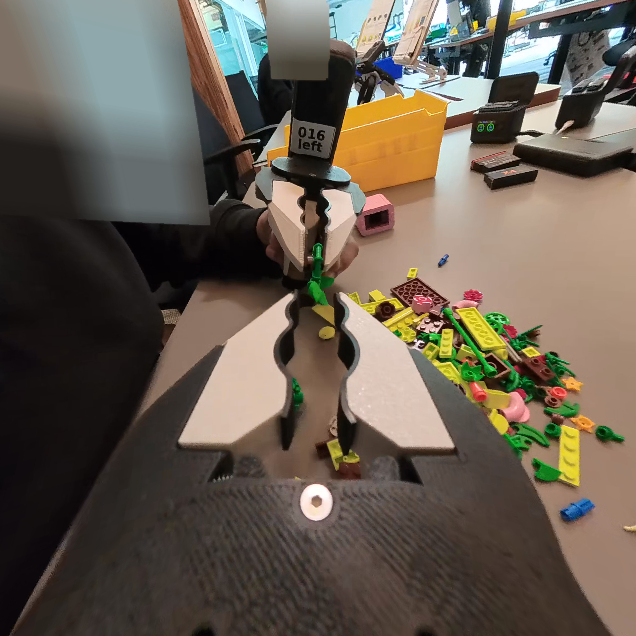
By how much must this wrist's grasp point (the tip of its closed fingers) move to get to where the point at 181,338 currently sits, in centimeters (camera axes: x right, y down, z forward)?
(-15.5, 3.8, 15.1)

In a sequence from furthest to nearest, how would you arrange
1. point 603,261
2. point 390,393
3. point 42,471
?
point 603,261 → point 42,471 → point 390,393

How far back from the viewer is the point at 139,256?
1.165 ft

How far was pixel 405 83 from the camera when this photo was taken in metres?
1.26

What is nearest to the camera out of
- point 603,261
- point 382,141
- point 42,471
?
point 42,471

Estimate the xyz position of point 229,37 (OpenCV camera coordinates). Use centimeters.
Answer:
(-151.1, -477.6, 455.0)

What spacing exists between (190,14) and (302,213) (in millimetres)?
1909

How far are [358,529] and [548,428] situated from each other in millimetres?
172

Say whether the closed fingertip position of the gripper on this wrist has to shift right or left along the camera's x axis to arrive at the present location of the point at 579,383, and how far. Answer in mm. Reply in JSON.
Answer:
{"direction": "right", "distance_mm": 166}

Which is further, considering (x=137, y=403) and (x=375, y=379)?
(x=137, y=403)

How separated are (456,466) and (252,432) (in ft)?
0.16

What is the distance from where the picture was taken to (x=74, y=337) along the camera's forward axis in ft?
0.72

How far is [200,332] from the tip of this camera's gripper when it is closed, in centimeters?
20.3

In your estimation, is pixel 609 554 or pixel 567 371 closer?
pixel 609 554

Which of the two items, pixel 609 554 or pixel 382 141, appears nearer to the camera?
pixel 609 554

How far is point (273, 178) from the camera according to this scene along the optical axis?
218mm

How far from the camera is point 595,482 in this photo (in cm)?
13.7

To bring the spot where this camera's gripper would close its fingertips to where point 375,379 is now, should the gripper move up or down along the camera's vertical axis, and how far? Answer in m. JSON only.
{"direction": "down", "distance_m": 0.033}

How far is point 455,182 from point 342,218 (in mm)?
349

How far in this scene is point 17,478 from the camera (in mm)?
168

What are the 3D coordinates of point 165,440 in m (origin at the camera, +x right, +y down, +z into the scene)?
(-0.037, 0.029, 0.064)

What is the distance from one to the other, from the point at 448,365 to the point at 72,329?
0.30m

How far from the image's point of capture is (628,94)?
2012 mm

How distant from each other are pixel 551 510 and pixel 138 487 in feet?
0.60

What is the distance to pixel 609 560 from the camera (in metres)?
0.12

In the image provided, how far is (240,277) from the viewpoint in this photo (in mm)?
370

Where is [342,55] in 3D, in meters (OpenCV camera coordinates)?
(0.017, -0.186, 0.189)
